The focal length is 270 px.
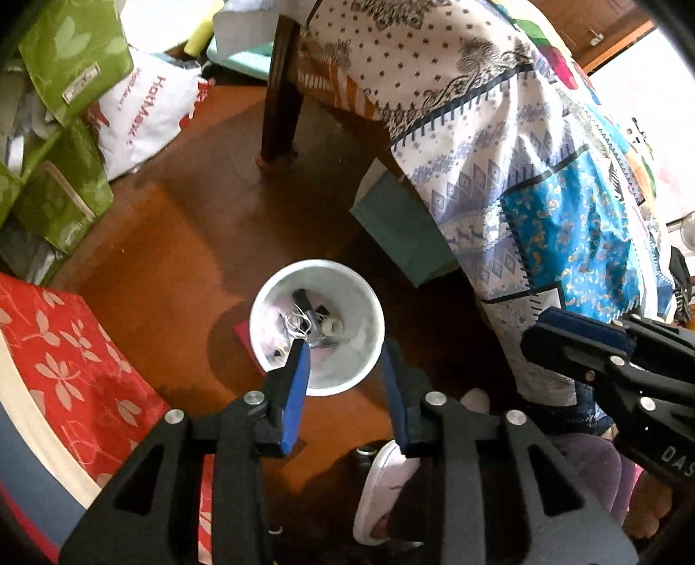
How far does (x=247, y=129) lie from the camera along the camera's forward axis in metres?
0.567

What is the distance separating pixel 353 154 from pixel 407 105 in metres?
0.472

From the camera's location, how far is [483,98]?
17.0 cm

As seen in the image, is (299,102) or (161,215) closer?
(299,102)

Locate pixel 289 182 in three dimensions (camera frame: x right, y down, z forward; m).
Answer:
(-0.132, -0.227, 0.578)

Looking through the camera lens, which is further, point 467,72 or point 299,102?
point 299,102

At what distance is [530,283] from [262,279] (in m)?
0.464

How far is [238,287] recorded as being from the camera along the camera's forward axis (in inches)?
19.98

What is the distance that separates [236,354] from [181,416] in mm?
464

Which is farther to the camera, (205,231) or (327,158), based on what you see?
(327,158)

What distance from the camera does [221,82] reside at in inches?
22.13

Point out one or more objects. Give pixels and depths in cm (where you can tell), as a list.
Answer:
- white cap (333,327): 49.8 cm
- white round bin (367,304): 39.4 cm
- red floral box (61,361)
- patterned quilt (523,172): 21.1 cm
- white slipper (382,489): 39.3 cm

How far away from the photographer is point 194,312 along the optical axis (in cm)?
47.1

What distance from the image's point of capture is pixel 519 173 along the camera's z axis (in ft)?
0.702

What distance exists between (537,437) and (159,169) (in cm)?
72.3

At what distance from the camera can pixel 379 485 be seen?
403 mm

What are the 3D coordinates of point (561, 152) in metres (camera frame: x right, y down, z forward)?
(0.226, -0.136, 0.194)

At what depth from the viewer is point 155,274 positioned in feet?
1.489
